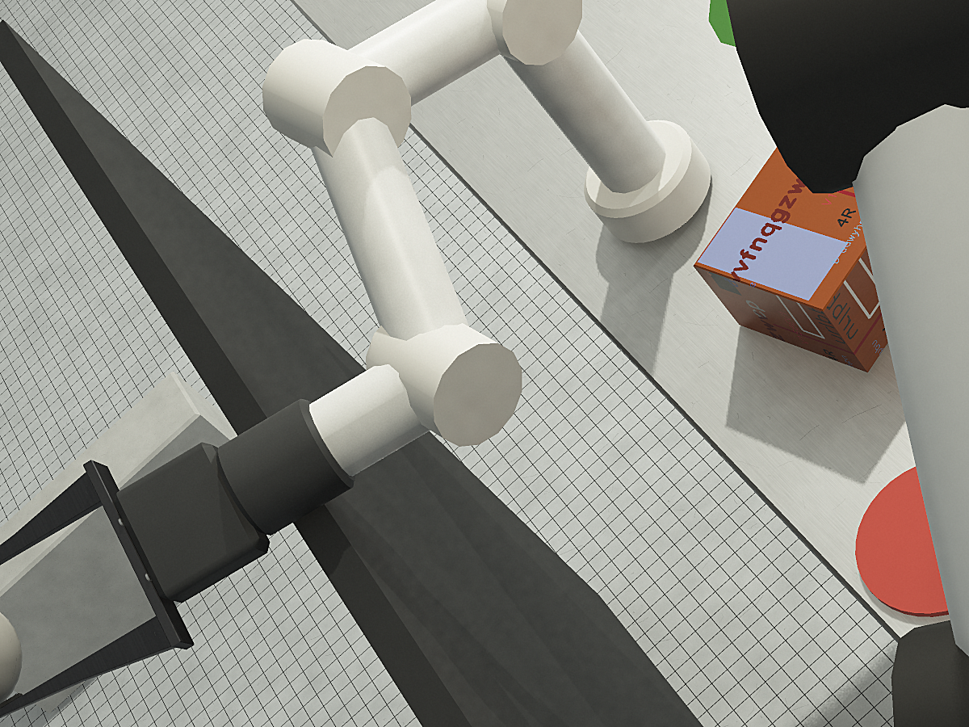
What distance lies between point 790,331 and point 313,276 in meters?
1.722

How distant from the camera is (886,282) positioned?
26.37 inches

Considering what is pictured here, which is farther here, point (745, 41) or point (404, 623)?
point (404, 623)

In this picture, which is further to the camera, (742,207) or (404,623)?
(742,207)

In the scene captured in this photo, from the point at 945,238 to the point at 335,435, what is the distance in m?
0.482

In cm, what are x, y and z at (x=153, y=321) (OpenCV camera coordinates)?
(-48.1, -6.2, 296.5)

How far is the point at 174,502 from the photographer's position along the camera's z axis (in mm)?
1085

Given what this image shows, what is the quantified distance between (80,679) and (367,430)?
0.205 meters

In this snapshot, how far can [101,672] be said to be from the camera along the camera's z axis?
1.085 meters

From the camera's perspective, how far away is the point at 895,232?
0.658 m

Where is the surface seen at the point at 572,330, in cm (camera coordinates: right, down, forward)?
(10.7, -4.0, 249.8)

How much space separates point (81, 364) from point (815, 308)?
205.3 centimetres

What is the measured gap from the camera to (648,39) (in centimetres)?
139.4

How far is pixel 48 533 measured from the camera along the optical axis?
1.109 meters

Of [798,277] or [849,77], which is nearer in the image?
[849,77]

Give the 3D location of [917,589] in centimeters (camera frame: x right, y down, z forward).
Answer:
(22.0, 11.5, 103.7)

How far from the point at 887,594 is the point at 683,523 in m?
1.197

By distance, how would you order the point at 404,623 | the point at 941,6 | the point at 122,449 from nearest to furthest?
1. the point at 941,6
2. the point at 404,623
3. the point at 122,449

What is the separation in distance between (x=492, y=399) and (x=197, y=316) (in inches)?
10.14

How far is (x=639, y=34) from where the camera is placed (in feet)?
4.600

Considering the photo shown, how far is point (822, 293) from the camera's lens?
43.28 inches

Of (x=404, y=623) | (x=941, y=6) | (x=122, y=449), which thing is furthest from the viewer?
(x=122, y=449)

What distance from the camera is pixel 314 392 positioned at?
1446 millimetres
